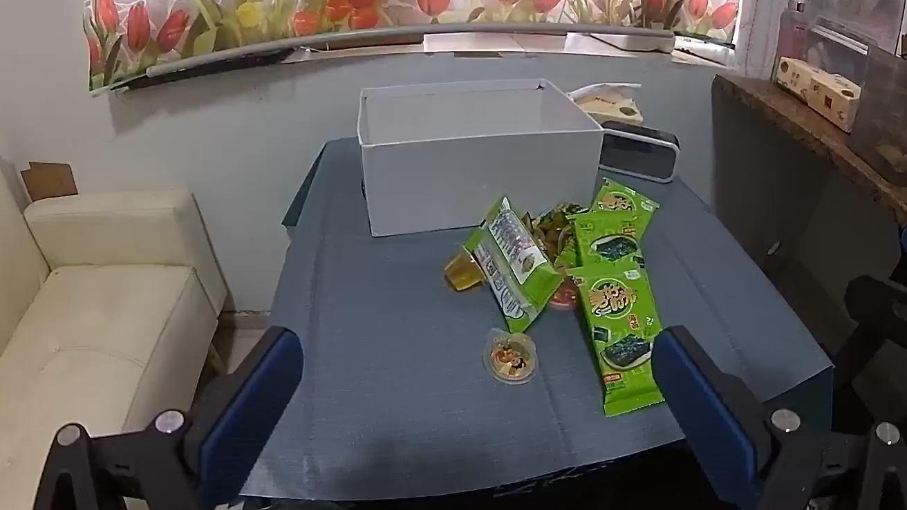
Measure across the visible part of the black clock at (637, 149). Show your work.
True span ≈ 8.0 cm
Edge pixels: (632, 175), (643, 125)
Apparent span = √((643 - 632)² + (175 - 125)²) = 51 px
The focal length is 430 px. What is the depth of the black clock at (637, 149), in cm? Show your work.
Distance = focal length × true span / apparent span = 430 × 8.0 / 51 = 67.5 cm
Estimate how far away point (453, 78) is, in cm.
80.3
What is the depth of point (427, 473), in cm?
27.1
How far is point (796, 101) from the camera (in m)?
0.75
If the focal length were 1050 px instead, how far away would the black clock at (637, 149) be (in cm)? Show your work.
Distance = focal length × true span / apparent span = 1050 × 8.0 / 51 = 164.7 cm
